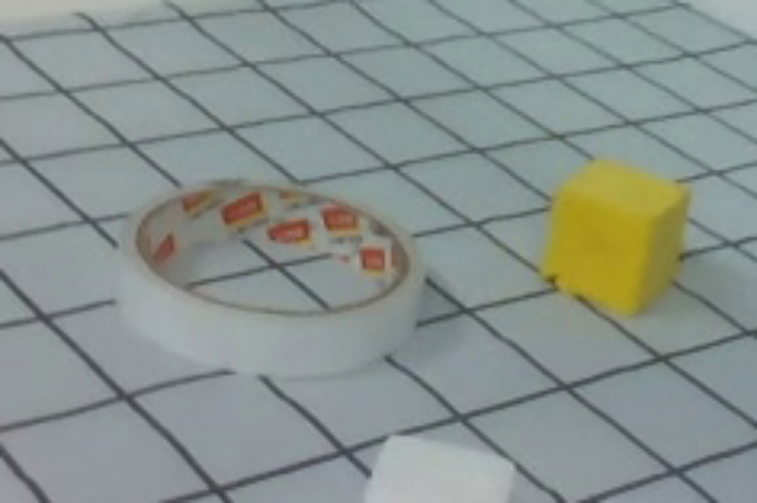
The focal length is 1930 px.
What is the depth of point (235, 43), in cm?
77.5
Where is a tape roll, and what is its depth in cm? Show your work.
Location: (219, 334)
Endpoints: (121, 263), (420, 296)
Size in pixels = sqrt((420 - 121)**2 + (296 - 263)**2) = 301 px
Real size ~ 8.8 cm
Distance from the camera = focal length * real size / size in pixels = 1930 * 8.8 / 301 = 56.4 cm
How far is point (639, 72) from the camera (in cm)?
82.5
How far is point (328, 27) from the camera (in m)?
0.81
